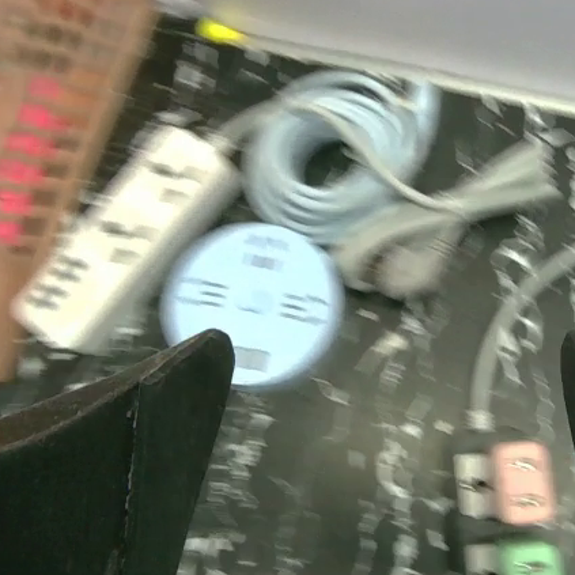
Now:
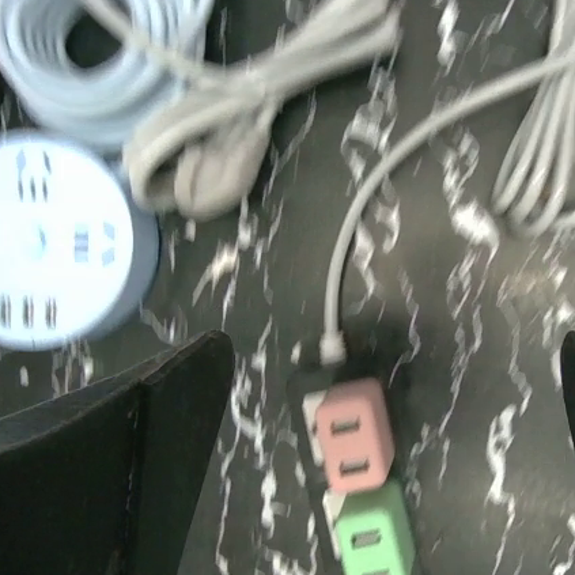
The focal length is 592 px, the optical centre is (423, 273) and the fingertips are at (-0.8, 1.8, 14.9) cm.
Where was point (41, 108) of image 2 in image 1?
[279, 207]
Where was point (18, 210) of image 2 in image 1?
[248, 275]
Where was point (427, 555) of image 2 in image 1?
out of view
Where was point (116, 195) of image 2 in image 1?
[324, 276]
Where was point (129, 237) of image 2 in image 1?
[327, 310]
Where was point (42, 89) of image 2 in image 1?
[288, 193]
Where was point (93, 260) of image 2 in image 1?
[298, 321]
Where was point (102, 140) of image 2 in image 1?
[322, 235]
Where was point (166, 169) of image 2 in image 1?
[378, 259]
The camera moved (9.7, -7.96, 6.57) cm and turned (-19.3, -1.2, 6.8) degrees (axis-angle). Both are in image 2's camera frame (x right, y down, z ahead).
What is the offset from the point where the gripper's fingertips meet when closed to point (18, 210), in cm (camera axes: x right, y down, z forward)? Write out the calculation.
Match in image 1: (248, 275)
Lens distortion: small
With the camera's turn undone = (248, 275) rotated by (19.3, 1.2, -6.8) degrees = (242, 91)
Parallax in x = 242 − 18 = 224 px
Pixels from centre = 242 − 423 = -181 px
Depth = (focal length × move right − pixels from centre × move ahead) / parallax = (592 × 9.7 − (-181) × 6.57) / 224 = (5742.4 − (-1189.17)) / 224 = 6931.57 / 224 = 30.9 cm
Right of the camera ≈ -21.5 cm
Down from the camera ≈ -3.4 cm
From the fingertips = (right, down, depth) − fingertips = (-21.5, -3.4, 30.9) − (-0.8, 1.8, 14.9) = (-20.7, -5.2, 16.0) cm
Between the fingers? no
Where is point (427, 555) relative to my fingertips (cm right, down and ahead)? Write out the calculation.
Match in image 1: out of view, so can't triangulate
Depth by eye ≈ 32.9 cm
Right of the camera = (x − centre x) × depth / focal length = (427 − 423) × 32.9 / 592 = 0.2 cm
Down from the camera = (y − centre y) × depth / focal length = (555 − 273) × 32.9 / 592 = 15.7 cm
From the fingertips = (right, down, depth) − fingertips = (0.2, 15.7, 32.9) − (-0.8, 1.8, 14.9) = (1.0, 13.9, 18.0) cm
Between the fingers? no
